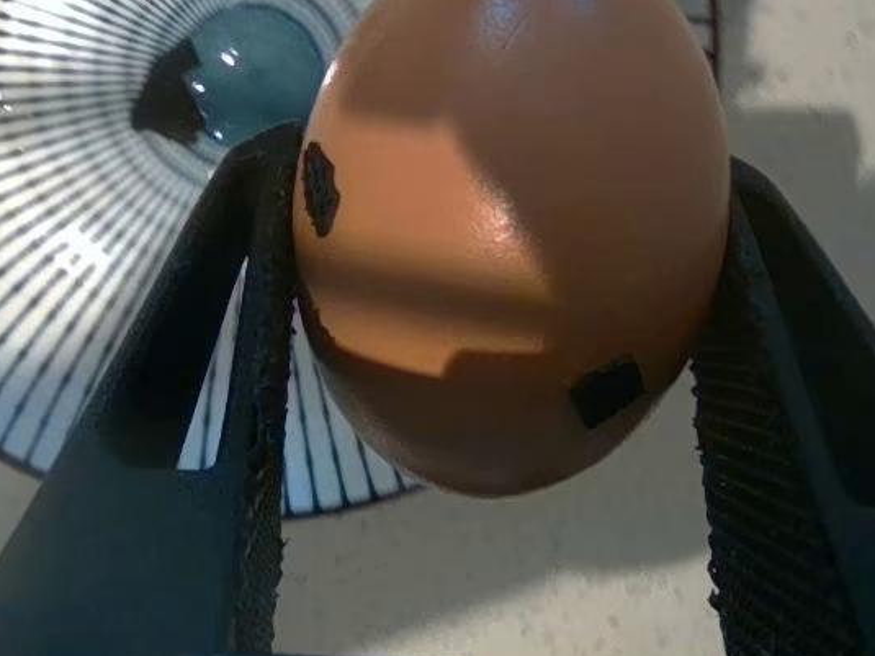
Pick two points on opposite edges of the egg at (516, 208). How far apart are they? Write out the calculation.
True size ≈ 3.9 cm
Edge pixels: (295, 208), (728, 208)
Size in the image = 728 - 295 = 433 px
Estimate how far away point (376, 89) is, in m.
0.090
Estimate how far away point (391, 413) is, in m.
0.097
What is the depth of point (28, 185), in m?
0.224
